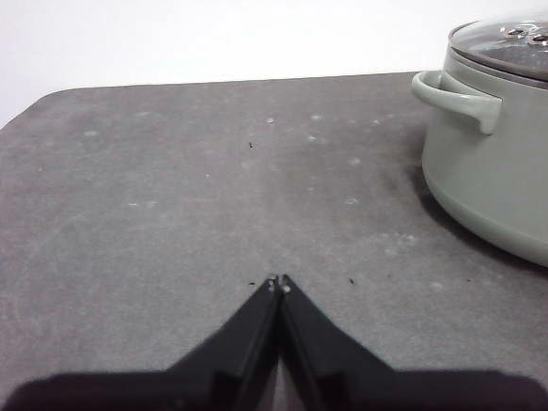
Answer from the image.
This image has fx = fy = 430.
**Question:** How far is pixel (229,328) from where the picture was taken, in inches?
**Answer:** 3.8 in

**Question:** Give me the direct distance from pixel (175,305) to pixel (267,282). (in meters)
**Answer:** 0.190 m

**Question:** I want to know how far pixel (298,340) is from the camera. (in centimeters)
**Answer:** 9.0 cm

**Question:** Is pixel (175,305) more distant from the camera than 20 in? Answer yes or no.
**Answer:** No

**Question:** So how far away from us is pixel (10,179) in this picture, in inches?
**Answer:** 18.1 in

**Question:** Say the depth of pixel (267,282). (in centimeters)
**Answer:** 12.1 cm

